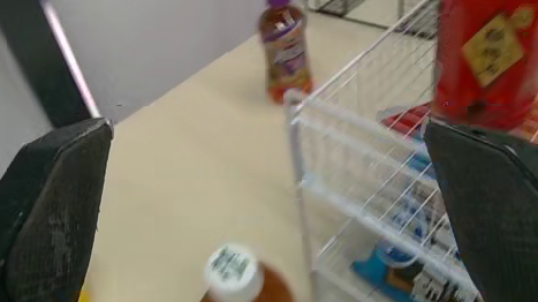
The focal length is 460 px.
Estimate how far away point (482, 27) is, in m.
0.24
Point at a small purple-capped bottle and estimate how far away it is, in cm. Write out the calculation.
Position in the image: (285, 42)
Endpoints: (263, 45), (305, 40)
Span in the image = sqrt((305 - 263)^2 + (45 - 40)^2) = 42 px
Actual span ≈ 5.1 cm
Distance = focal length * actual span / span in the image = 460 * 5.1 / 42 = 55.9 cm
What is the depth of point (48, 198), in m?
0.07
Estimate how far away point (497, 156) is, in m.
0.08
